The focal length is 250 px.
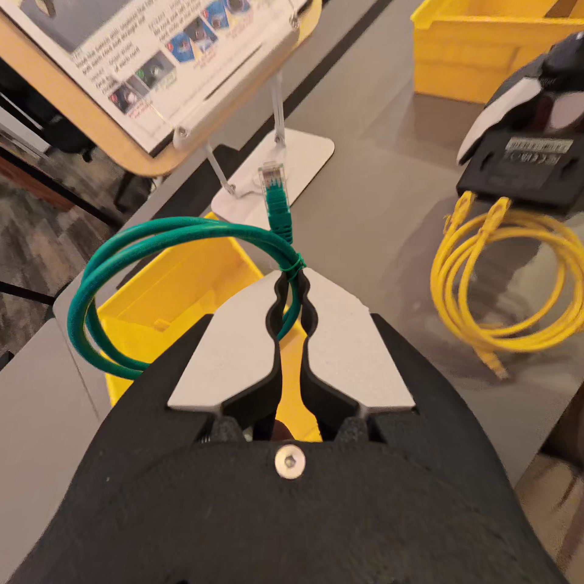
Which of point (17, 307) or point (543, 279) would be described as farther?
point (17, 307)

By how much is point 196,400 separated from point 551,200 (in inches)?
11.08

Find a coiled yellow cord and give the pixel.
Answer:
[505, 284]

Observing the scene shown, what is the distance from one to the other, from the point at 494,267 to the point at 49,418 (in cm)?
72.4

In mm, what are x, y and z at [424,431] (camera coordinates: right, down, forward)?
(31, 33, 58)

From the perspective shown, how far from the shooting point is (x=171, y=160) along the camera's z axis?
0.300 m

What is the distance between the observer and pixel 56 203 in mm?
2048

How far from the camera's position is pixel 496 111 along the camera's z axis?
0.232 meters

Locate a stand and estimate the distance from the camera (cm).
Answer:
(158, 63), 28.0 cm

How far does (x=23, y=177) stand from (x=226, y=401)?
2812 mm

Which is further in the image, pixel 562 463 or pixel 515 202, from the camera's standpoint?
pixel 562 463

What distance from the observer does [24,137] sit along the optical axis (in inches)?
105.45

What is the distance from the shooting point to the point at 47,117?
1461 mm

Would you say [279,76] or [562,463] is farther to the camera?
[279,76]

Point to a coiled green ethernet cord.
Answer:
[177, 240]

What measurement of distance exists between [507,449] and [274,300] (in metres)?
0.279

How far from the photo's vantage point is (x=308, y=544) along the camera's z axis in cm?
3.9

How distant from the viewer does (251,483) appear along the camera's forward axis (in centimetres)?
4.6

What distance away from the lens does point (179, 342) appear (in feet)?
0.269

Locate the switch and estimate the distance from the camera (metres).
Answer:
[521, 170], 0.205 metres

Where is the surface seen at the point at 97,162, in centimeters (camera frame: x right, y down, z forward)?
(-186.3, -124.2, 235.1)

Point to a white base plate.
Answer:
(284, 170)
